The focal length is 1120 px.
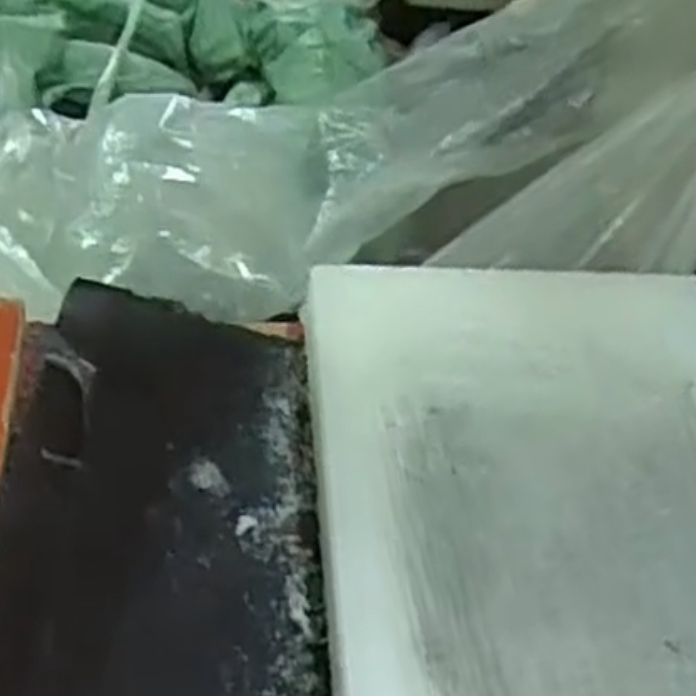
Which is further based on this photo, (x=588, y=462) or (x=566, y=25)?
(x=566, y=25)

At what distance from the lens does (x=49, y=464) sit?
1.566 feet

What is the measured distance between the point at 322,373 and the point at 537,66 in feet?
0.761

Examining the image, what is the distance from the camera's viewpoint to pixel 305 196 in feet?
2.290

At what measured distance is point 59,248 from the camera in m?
0.714

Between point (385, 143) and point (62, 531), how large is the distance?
12.54 inches

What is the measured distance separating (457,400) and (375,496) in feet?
0.223

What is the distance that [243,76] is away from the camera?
3.411 feet

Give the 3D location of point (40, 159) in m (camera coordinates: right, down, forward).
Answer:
(-0.204, -0.126, 0.762)

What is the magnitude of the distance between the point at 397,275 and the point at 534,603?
0.613 ft

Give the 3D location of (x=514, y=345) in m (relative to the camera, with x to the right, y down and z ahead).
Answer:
(0.081, -0.001, 0.540)

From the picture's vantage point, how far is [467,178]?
64.4cm

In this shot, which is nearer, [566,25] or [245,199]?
[566,25]

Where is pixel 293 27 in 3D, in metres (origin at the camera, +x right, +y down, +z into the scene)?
(-0.047, -0.277, 0.963)

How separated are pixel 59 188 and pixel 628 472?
1.469 ft

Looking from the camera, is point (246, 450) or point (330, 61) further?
point (330, 61)

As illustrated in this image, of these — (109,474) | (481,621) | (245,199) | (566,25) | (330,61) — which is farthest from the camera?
(330,61)

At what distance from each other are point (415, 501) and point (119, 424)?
13.2cm

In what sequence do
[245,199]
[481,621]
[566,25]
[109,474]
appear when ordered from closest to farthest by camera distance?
[481,621]
[109,474]
[566,25]
[245,199]

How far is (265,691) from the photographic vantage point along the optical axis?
0.451 m

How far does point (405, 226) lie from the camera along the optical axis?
67.4cm

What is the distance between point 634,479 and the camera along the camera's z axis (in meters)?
0.492

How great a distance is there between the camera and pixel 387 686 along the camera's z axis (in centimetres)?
41.9
